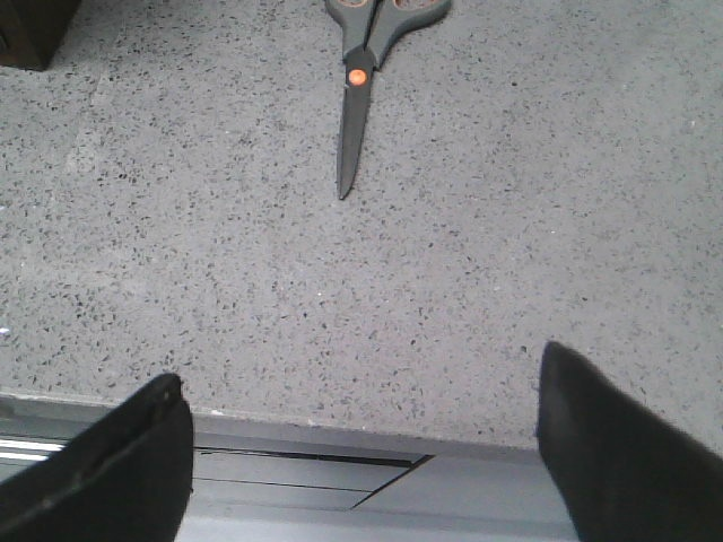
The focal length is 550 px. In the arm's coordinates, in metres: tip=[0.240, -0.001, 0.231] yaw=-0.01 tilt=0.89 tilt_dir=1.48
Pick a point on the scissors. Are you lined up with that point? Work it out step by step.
Scissors: at (373, 23)
Where the gripper would land, going straight down: (340, 493)
Error right in the image ≈ 0.018 m
Error up in the image ≈ 0.270 m
Image right, in the arm's axes = (cos(yaw), sin(yaw)) = (cos(-0.01), sin(-0.01)) = (1.000, -0.010)
Image up, in the arm's axes = (-sin(yaw), cos(yaw)) = (0.010, 1.000)
Move = error right × image right + error up × image up = 0.018 × (1.000, -0.010) + 0.270 × (0.010, 1.000) = (0.021, 0.270) m
New position = tip + move = (0.240, -0.001) + (0.021, 0.270) = (0.261, 0.269) m
Length of the move = √(0.021² + 0.270²) = 0.271 m
Lined up (within 0.02 m)? 0.271 ≥ 0.02, so no
